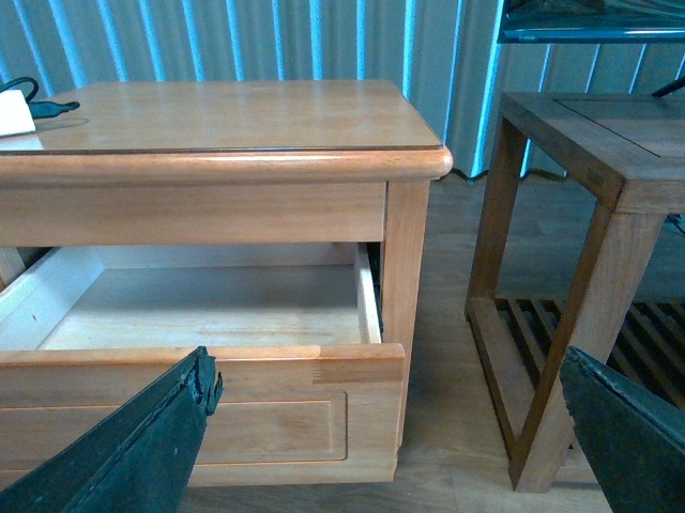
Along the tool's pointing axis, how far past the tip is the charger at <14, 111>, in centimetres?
About 31.6 centimetres.
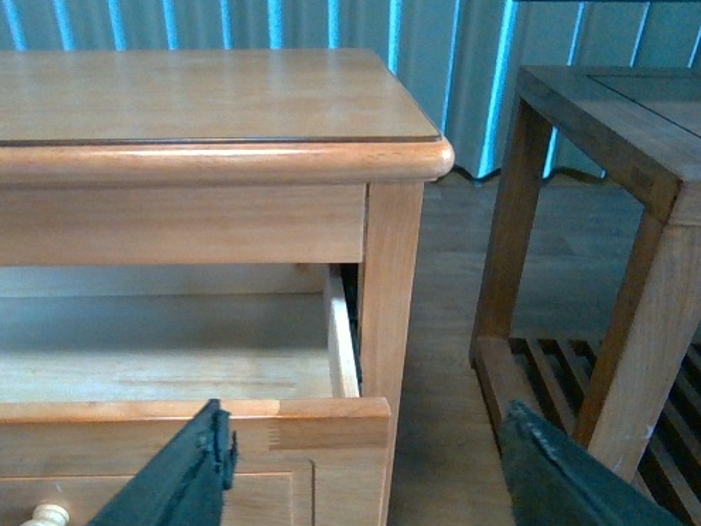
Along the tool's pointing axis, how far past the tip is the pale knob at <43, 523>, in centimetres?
About 12.0 centimetres.
